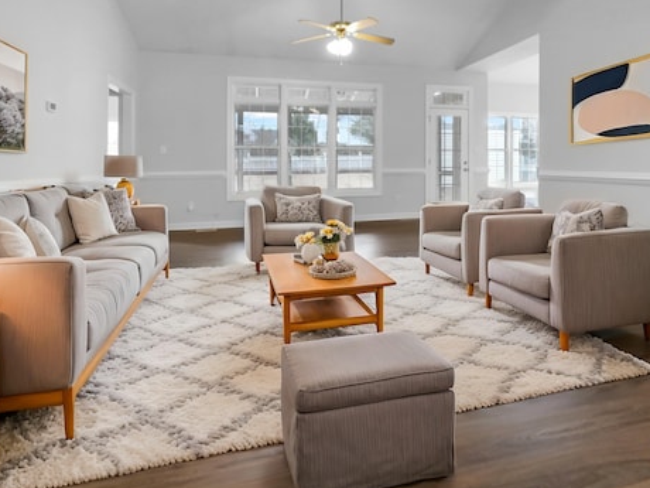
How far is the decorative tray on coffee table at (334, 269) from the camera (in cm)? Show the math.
Edge pixels: (308, 269), (355, 269)
True size ≈ 29.2 cm
Size in pixels = 355 - 308 = 47 px
Focal length ≈ 500 px
Distance = focal length * true size / size in pixels = 500 * 29.2 / 47 = 310.6 cm
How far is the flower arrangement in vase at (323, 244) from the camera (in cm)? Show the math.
Edge pixels: (299, 256), (352, 229)
True size ≈ 40.2 cm
Size in pixels = sqrt((352 - 299)^2 + (256 - 229)^2) = 59 px
Distance = focal length * true size / size in pixels = 500 * 40.2 / 59 = 340.7 cm
